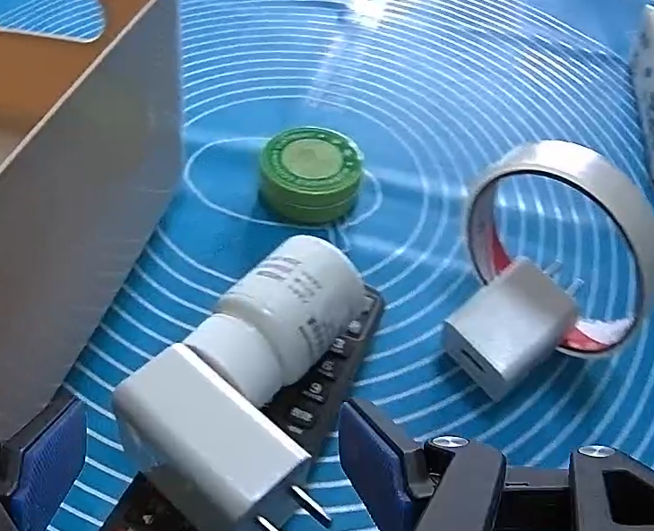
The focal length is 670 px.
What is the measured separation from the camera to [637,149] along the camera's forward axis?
14.26 inches

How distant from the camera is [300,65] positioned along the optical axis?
0.386m

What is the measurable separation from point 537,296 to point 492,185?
46 mm

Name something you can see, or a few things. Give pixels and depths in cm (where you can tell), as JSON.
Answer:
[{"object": "green tin", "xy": [309, 174], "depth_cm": 29.7}, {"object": "tape roll", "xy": [585, 202]}, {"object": "white charger", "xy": [213, 458], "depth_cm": 15.9}, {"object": "white bottle", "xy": [289, 310], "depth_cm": 20.6}, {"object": "big cream bin", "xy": [12, 167], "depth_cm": 15.1}, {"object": "black remote", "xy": [316, 399], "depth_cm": 22.6}]

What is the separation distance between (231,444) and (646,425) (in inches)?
7.00

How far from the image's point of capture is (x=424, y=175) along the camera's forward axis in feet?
1.083

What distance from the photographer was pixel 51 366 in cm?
21.7

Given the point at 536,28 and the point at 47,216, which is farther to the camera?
the point at 536,28

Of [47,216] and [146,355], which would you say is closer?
[47,216]

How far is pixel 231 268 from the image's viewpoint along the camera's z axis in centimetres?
28.4

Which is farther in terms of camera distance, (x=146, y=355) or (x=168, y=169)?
(x=168, y=169)

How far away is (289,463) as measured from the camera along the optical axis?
6.33 inches

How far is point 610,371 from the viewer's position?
0.263 m

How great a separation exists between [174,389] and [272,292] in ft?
0.170

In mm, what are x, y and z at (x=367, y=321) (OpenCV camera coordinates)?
(15, 21, 252)

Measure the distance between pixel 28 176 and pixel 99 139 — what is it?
0.136 ft

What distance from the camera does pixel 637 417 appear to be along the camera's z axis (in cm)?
24.9

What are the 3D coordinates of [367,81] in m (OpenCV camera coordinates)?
(0.025, -0.106, 0.379)
